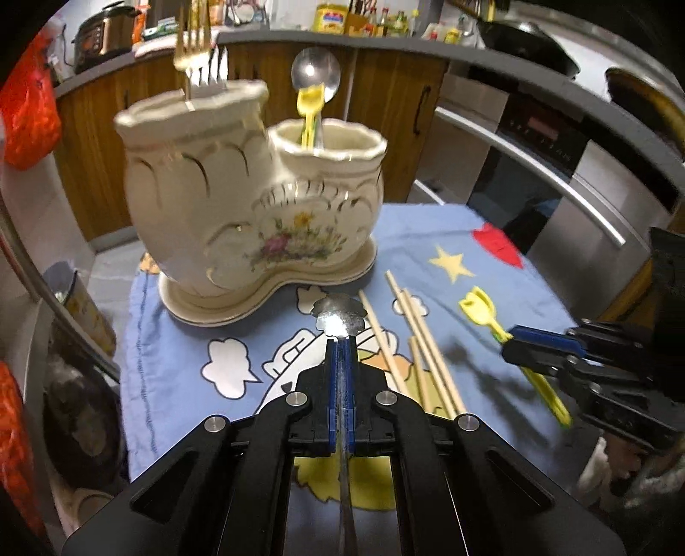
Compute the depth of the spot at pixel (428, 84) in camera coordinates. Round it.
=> Looks like 52 centimetres.
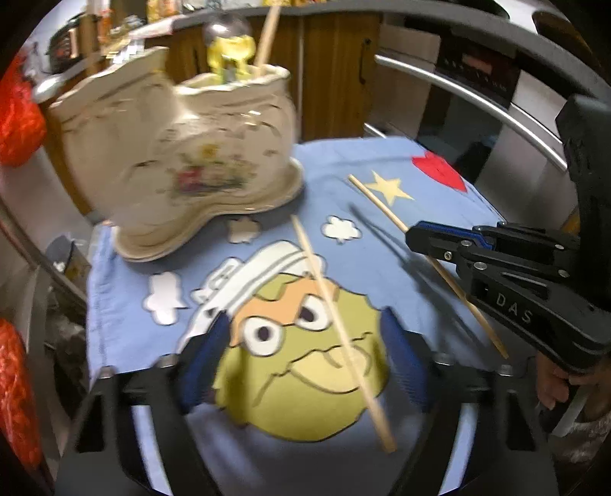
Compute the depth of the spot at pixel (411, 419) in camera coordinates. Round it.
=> Looks like 11 centimetres.
